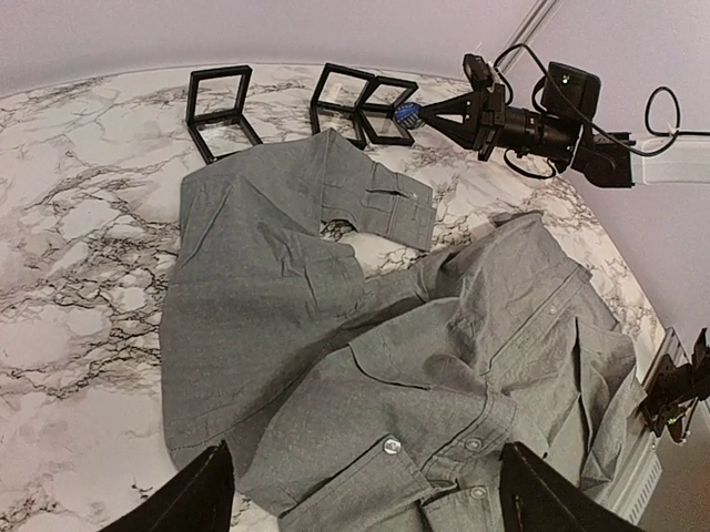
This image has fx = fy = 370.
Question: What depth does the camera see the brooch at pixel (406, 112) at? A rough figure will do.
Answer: The camera sees the brooch at pixel (406, 112) at a depth of 45 centimeters.

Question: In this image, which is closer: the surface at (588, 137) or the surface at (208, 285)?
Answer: Between the surface at (588, 137) and the surface at (208, 285), the one more in the foreground is the surface at (208, 285).

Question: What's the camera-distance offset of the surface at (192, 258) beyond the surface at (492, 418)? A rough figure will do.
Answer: Relative to the camera, the surface at (192, 258) is deeper than the surface at (492, 418) by 5 centimeters.

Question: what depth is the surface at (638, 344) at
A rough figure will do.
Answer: The distance from the camera to the surface at (638, 344) is 52 centimeters.

